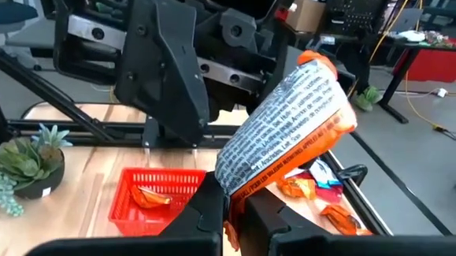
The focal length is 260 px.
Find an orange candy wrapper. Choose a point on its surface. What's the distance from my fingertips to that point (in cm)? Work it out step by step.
Where the fingertips would meet: pixel (234, 184), depth ≈ 10.9 cm
Orange candy wrapper: pixel (149, 199), depth ≈ 44.6 cm
Ahead = object depth - fingertip depth = 44.6 - 10.9 = 33.7 cm
Right of the fingertips ≈ -11.6 cm
Down from the fingertips ≈ 8.5 cm
Total distance = sqrt(ahead^2 + right^2 + down^2) = sqrt(33.7^2 + (-11.6)^2 + 8.5^2) = 36.6 cm
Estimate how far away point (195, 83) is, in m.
0.10
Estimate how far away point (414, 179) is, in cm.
195.6
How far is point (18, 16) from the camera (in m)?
2.46
